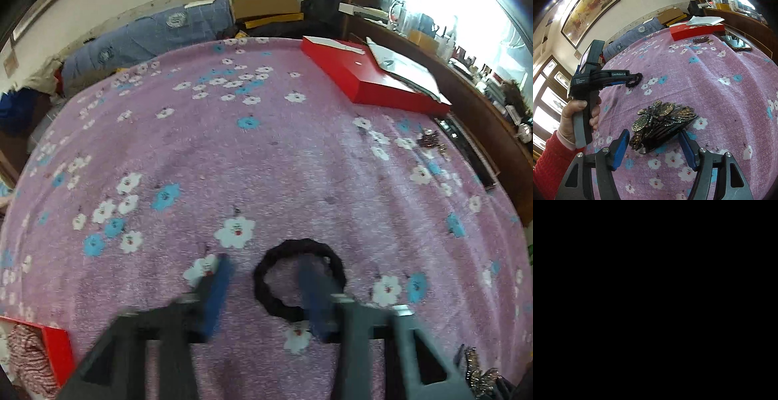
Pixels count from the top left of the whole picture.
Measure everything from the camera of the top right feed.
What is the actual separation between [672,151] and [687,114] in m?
0.054

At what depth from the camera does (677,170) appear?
9.9cm

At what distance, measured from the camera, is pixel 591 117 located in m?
0.155

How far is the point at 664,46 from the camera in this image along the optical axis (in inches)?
12.14

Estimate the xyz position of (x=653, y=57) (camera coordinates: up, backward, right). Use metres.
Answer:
(0.167, -0.293, 0.001)

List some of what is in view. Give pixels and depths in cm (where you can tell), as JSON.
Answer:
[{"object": "hair tie", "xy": [635, 81]}, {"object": "phone", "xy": [733, 42]}, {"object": "sequined butterfly hair clip", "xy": [659, 121], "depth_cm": 10.9}]

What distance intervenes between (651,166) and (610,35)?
7.647 ft

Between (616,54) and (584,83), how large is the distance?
186.4cm

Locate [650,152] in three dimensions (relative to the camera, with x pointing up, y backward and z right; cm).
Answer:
(-6.9, -13.0, -0.5)

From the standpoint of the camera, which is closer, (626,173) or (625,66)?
(626,173)

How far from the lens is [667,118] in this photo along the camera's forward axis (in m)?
0.112

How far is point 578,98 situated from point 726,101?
0.246m

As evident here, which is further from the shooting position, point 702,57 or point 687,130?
point 702,57

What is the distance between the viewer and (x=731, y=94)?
0.111 meters

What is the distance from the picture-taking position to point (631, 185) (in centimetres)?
10.9

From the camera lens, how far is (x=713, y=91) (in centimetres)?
13.0

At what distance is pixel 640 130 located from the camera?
10.8 centimetres

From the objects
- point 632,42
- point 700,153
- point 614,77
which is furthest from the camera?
point 632,42
